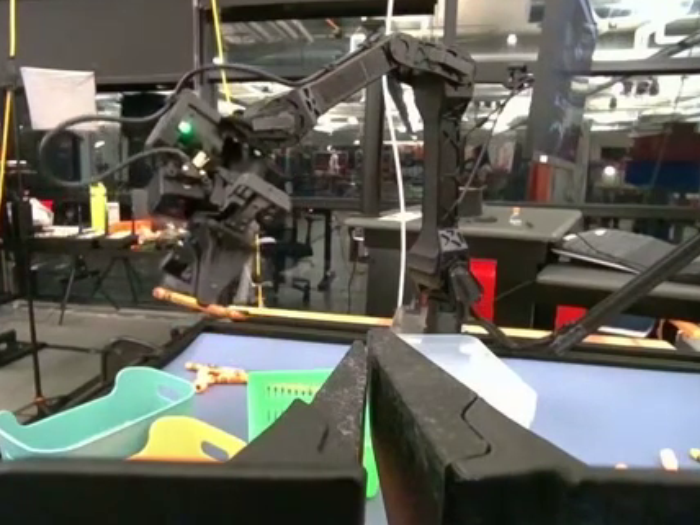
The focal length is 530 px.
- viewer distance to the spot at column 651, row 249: 1170 millimetres
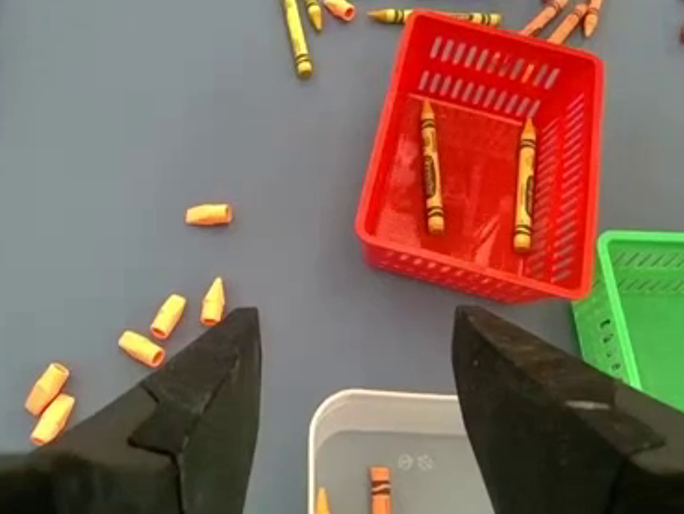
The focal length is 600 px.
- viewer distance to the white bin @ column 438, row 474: 298 millimetres
